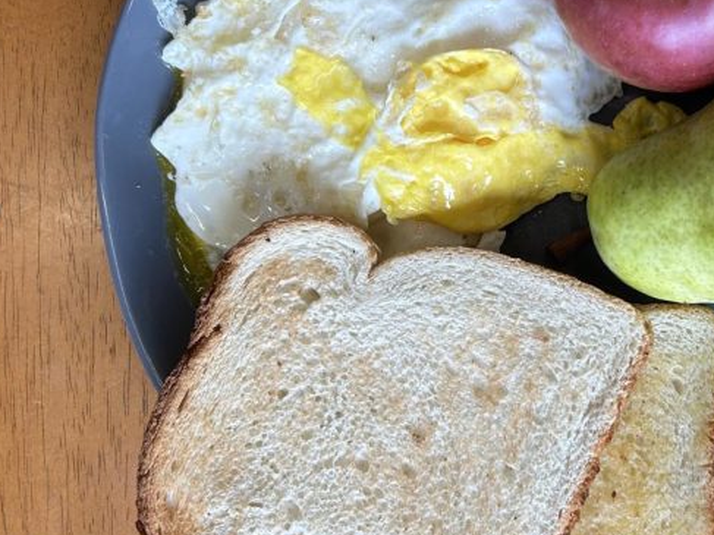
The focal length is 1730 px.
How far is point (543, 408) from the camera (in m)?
0.45
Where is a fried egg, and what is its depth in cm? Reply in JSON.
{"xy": [390, 78], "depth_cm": 44.5}
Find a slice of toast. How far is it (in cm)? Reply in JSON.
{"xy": [386, 450], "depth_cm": 44.7}
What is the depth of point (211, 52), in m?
0.45
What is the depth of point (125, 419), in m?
0.48
